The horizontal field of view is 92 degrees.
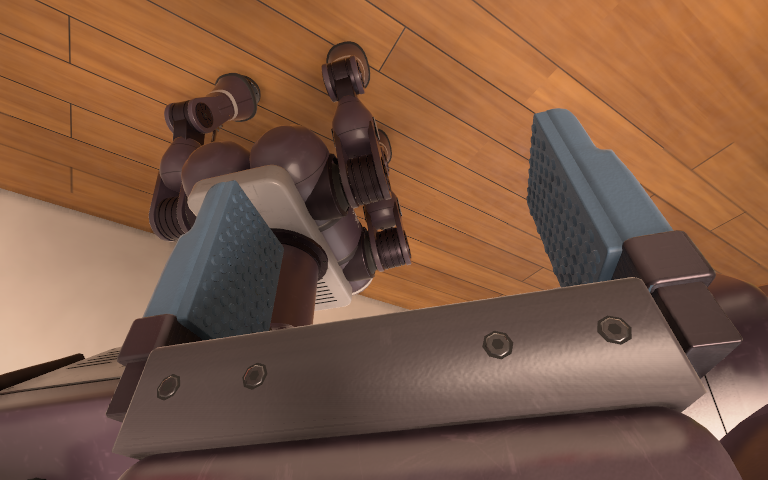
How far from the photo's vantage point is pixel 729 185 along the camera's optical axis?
146.5cm

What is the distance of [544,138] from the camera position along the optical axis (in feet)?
0.336

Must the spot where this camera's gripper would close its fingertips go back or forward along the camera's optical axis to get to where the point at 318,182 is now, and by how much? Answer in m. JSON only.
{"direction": "forward", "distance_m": 0.564}

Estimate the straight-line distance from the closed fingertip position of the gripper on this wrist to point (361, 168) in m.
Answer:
0.585

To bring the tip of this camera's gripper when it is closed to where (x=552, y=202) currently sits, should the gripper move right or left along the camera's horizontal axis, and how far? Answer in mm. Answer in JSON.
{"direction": "right", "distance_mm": 45}

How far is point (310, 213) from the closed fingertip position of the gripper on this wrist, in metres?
0.610

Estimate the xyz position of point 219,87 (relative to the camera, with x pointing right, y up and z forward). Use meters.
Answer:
(-0.435, 0.403, 0.985)

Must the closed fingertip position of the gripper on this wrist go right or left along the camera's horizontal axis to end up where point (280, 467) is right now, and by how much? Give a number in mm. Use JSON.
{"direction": "left", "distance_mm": 17}

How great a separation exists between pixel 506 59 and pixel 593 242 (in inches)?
45.52

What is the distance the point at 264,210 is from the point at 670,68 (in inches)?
48.55

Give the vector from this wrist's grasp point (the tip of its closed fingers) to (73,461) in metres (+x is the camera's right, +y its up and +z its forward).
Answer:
(-0.236, -0.185, 0.152)

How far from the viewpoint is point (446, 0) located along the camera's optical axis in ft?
3.123

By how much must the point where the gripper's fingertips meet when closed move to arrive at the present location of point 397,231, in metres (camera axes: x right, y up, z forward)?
(0.030, 0.003, 0.745)

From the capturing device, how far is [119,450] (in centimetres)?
6.5

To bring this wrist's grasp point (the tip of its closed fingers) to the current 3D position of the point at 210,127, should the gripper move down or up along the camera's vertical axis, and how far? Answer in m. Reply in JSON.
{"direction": "up", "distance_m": 0.248}

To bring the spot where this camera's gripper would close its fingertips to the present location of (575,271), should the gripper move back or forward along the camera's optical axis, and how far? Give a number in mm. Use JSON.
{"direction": "back", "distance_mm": 34}

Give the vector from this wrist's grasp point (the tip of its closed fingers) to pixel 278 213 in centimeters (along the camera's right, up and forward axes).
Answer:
(-19.2, 3.1, 54.4)

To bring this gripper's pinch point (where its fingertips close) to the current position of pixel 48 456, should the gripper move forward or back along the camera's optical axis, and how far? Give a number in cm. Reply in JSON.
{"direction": "forward", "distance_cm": 15.5}

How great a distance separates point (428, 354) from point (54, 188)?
1.814 meters

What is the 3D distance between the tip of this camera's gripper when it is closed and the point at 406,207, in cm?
138.4
